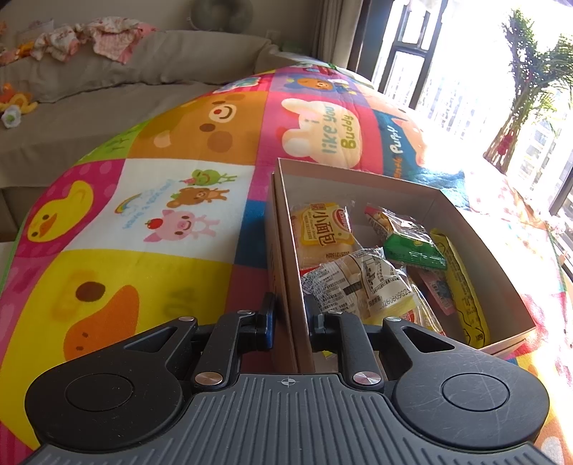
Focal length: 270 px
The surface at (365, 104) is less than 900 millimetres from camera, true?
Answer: Yep.
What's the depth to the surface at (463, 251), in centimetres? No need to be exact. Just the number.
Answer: 23
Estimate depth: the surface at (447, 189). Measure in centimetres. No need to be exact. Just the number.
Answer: 42
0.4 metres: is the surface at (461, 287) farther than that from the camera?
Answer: Nope.
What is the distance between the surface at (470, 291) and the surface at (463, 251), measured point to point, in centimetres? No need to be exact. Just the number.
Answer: 5
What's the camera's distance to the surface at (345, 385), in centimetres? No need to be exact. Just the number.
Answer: 6
